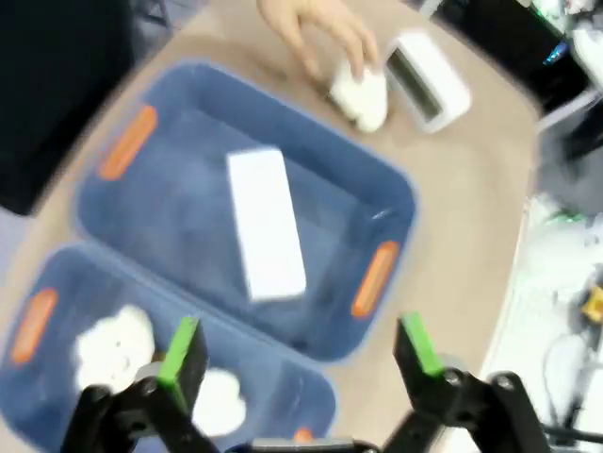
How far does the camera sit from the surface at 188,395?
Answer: 103 mm
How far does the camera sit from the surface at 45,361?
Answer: 274 mm
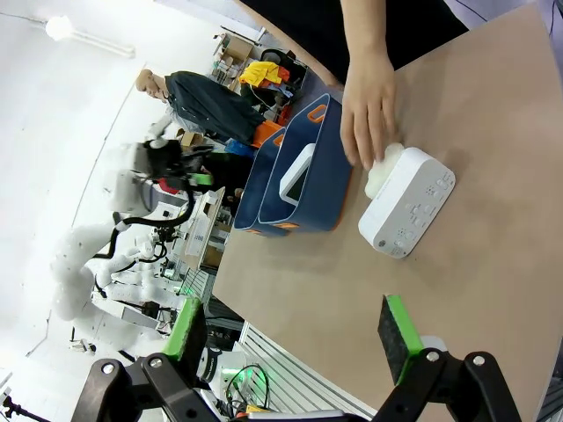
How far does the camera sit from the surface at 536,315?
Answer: 219 mm
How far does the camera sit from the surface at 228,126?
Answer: 2200 mm
